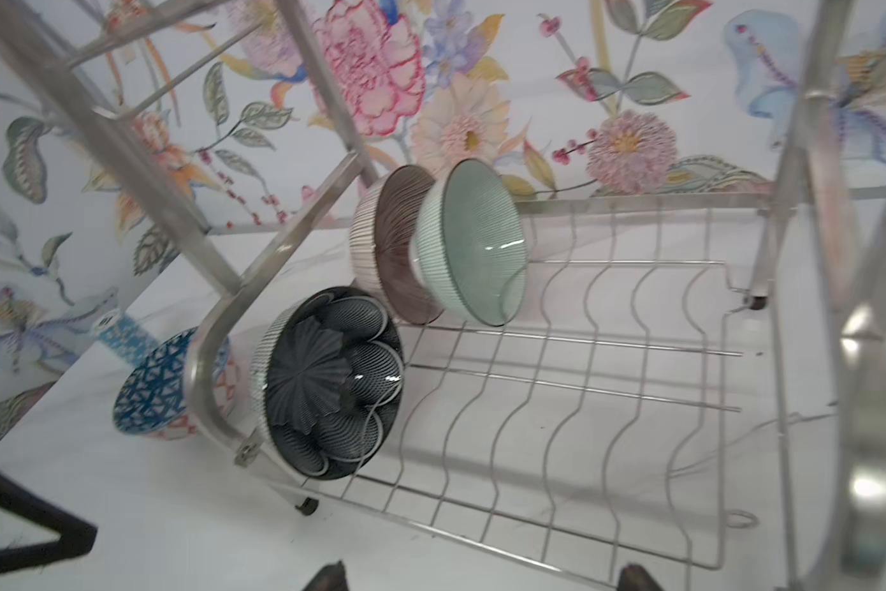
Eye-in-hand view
Prompt: Can you tell me if the pale green bowl at [477, 241] is right or left of the dish rack at [867, 447] in this shot?
Response: left

Prompt: quick one: does the pink lined bowl at [391, 247] move right or left to get to the dish rack at [867, 447]?
Response: right

Prompt: Picture-wise, is the dish rack at [867, 447] up or down from the pale green bowl at [477, 241]?
Response: down

Prompt: In which horizontal direction in the image should the gripper be moved to increase its clearance from the navy petal bowl at [333, 386]?
Response: right

Prompt: The dish rack at [867, 447] is where the navy petal bowl at [333, 386] needs to go. Does it have to move closer to the camera or farther from the camera?
Response: closer

Prompt: After the gripper moves 100 millimetres in its pointing direction, are the fingertips short of the point level with the pink lined bowl at [391, 247]? True or false?
Response: True.

Prompt: The dish rack at [867, 447] stays put; to reach it, must the pale green bowl at [477, 241] move farther from the camera or closer to it?
Response: closer

Prompt: As the frame is displayed, does the pink lined bowl at [391, 247] sit down or up from the dish rack at [867, 447]?
Response: up

